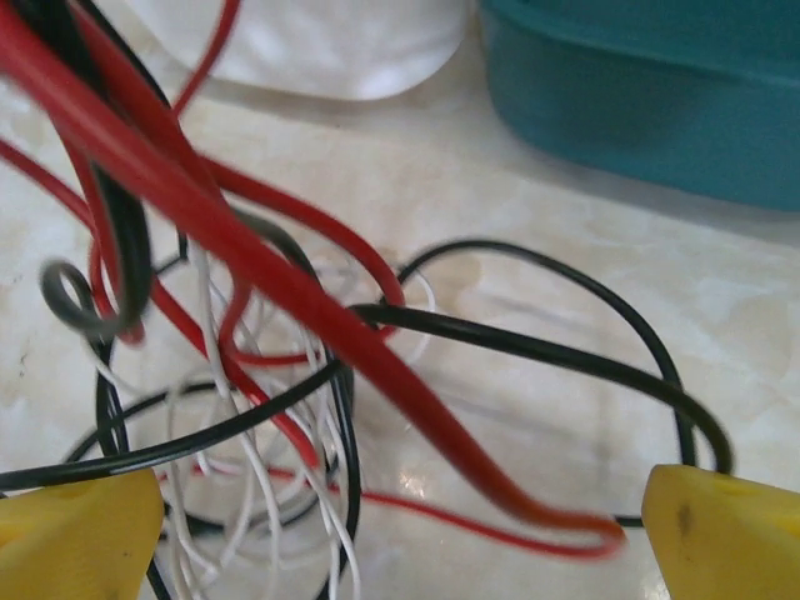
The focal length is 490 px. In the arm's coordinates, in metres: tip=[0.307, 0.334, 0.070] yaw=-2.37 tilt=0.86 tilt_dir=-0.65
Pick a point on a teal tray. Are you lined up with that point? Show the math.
Teal tray: pixel (670, 93)
Spot straight below the gripper: (435, 498)
Gap right in the image ≈ 0.067 m
Gap up in the image ≈ 0.092 m
Image right, in the arm's axes = (cos(yaw), sin(yaw)) = (cos(-2.37), sin(-2.37)) = (-0.717, -0.697)
Image up, in the arm's axes = (-sin(yaw), cos(yaw)) = (0.697, -0.717)
Move = gap right · image right + gap up · image up = 0.067 · (-0.717, -0.697) + 0.092 · (0.697, -0.717) = (0.016, -0.113) m
Goal = tip + move = (0.307, 0.334) + (0.016, -0.113) = (0.323, 0.221) m
Distance to move = √(0.016² + (-0.113)²) = 0.114 m
Lined up (within 0.02 m)? 0.114 ≥ 0.02, so no
